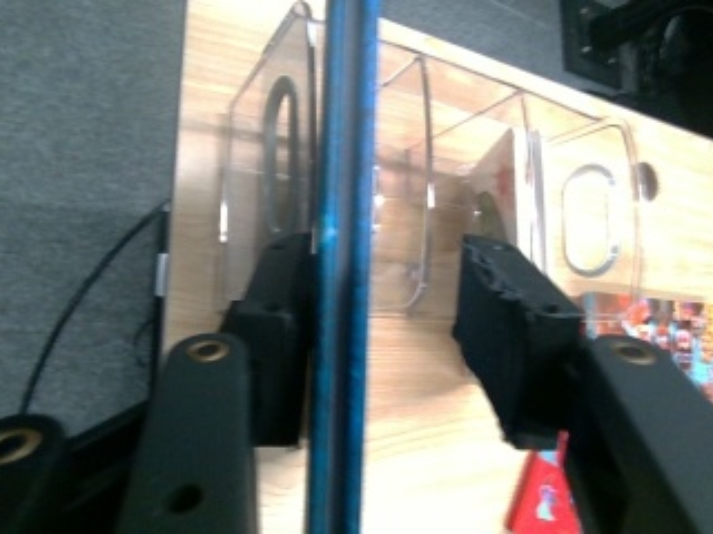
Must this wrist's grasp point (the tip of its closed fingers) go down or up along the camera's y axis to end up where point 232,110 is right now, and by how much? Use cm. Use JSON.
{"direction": "up", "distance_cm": 11.2}

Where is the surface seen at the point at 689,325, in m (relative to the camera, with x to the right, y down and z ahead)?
(0.390, 0.069, 0.578)

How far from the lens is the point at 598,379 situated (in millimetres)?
69

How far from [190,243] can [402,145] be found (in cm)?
19.8

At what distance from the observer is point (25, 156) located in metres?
0.827

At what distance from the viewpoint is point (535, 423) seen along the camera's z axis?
0.082m

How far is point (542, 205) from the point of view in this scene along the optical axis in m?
0.310

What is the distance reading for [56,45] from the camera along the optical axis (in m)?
0.869

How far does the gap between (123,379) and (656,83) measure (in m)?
1.842

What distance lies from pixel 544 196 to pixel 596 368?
0.861ft

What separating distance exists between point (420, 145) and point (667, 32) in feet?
5.681

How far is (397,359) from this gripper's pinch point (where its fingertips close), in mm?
293

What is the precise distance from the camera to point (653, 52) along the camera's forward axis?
5.551 feet

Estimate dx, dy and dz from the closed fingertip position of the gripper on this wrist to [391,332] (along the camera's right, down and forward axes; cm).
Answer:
(2.2, 5.1, 28.2)

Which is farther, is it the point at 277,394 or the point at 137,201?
the point at 137,201

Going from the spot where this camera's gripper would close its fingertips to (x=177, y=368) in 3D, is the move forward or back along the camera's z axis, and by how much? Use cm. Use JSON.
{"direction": "back", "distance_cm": 4.4}

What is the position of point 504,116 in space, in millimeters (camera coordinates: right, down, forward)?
(99, -101, 327)

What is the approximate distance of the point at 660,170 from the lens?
62.0cm

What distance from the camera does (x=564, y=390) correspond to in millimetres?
79

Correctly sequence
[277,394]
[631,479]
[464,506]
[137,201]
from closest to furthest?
[631,479], [277,394], [464,506], [137,201]

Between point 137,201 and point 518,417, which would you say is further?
point 137,201

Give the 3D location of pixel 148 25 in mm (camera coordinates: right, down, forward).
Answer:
(-419, -487, 952)

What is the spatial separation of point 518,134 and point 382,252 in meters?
0.139

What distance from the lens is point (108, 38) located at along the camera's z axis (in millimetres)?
914

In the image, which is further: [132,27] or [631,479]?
[132,27]

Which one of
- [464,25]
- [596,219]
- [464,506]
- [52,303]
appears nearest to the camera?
[596,219]
